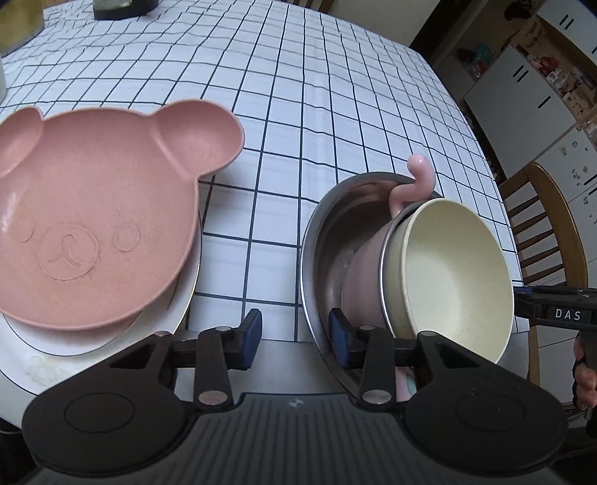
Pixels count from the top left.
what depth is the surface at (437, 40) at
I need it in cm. 207 centimeters
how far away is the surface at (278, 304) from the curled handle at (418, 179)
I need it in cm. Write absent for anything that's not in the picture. 14 centimeters
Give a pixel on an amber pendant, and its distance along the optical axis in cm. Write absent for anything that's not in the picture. absent
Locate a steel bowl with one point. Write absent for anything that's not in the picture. (328, 239)
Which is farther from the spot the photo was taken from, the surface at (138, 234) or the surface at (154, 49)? the surface at (154, 49)
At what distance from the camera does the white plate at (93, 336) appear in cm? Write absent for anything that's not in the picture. 13 centimeters
